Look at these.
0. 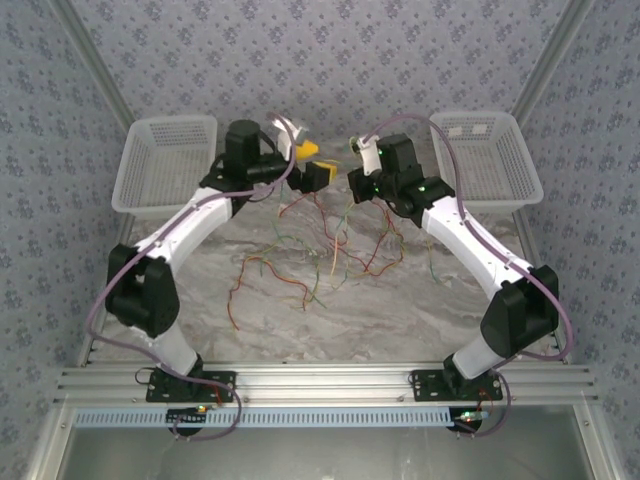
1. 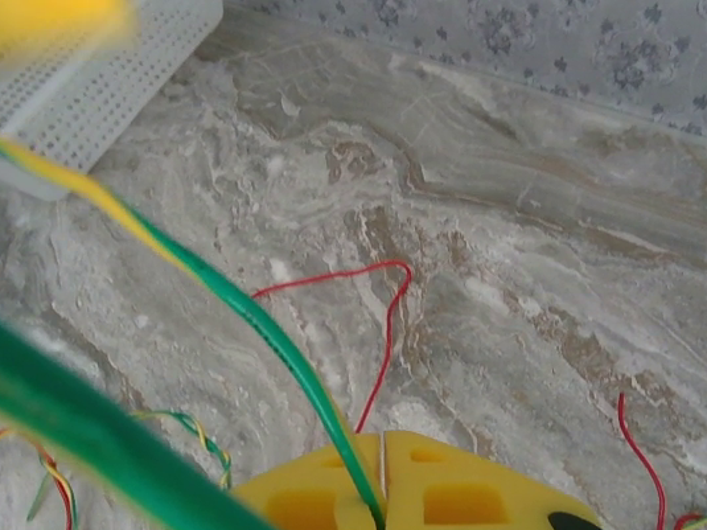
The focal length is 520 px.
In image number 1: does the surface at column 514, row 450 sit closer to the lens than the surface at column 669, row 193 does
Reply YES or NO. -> YES
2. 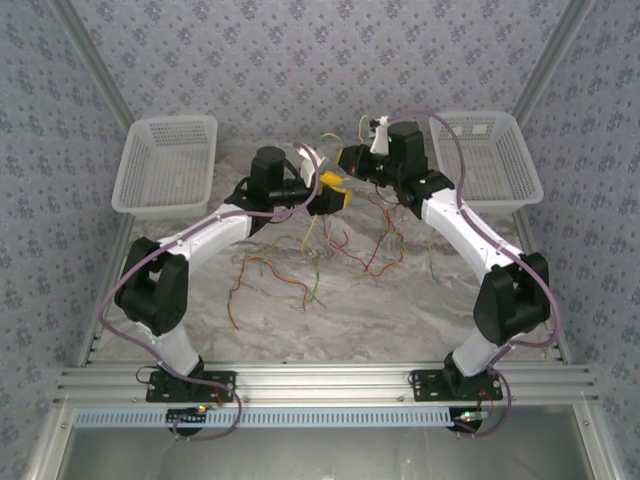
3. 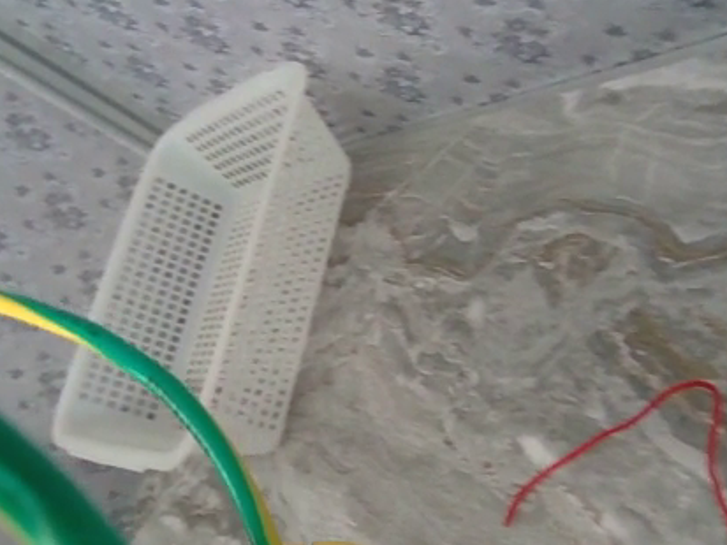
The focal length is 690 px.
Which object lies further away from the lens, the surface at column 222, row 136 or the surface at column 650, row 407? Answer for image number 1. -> the surface at column 222, row 136
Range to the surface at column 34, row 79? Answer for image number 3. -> 68.4 cm
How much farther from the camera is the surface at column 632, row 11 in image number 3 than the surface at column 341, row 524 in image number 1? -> 39.1 cm
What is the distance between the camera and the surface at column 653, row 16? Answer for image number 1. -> 36.5 cm
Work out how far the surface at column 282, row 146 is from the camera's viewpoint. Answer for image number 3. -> 53.4 cm
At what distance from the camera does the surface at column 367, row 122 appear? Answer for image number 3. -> 65.6 cm
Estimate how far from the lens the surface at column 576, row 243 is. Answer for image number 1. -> 37.5 cm
